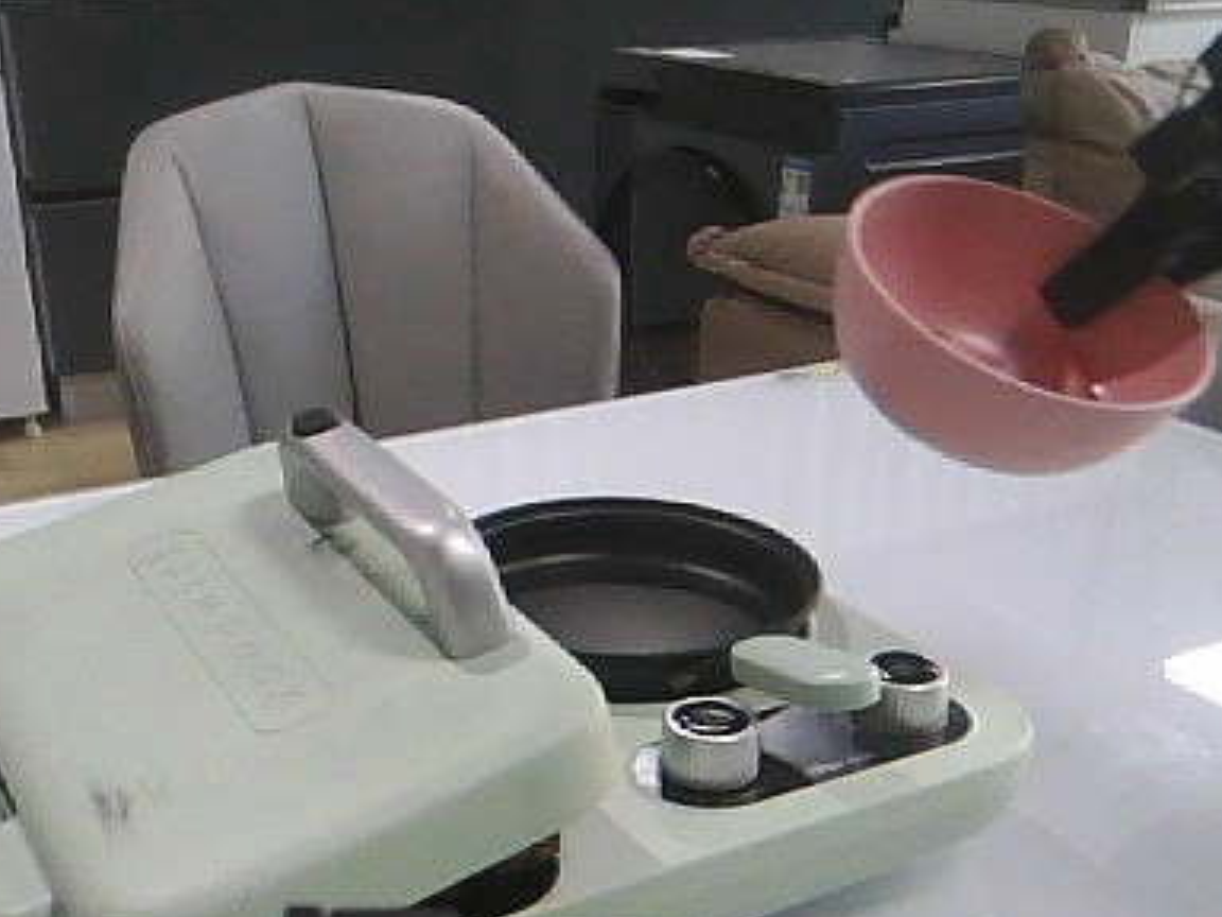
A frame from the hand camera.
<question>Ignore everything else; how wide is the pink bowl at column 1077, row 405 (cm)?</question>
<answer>Approximately 12.6cm.</answer>
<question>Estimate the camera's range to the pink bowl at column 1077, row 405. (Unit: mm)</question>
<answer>Approximately 517mm.</answer>
